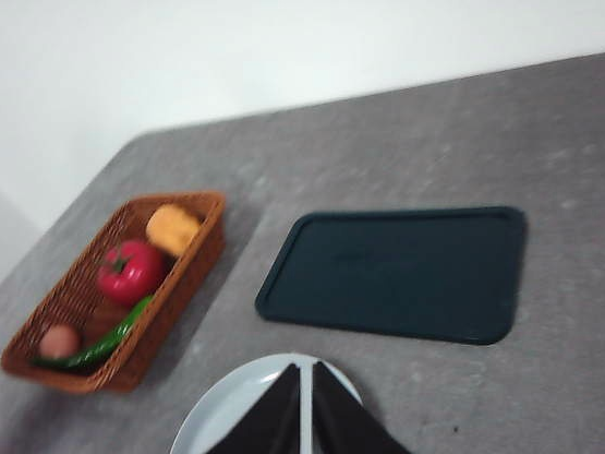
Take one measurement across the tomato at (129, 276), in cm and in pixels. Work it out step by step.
Physical span ≈ 7.9 cm
Endpoints: (116, 302), (146, 244)
Span in the image = sqrt((146 - 116)^2 + (302 - 244)^2) = 65 px
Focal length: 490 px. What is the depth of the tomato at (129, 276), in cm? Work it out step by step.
Distance = focal length * physical span / span in the image = 490 * 7.9 / 65 = 59.6 cm
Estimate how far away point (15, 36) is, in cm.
92.8
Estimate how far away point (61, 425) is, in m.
0.557
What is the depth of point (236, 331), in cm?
54.4
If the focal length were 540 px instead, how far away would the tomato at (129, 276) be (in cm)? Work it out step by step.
Distance = focal length * physical span / span in the image = 540 * 7.9 / 65 = 65.6 cm
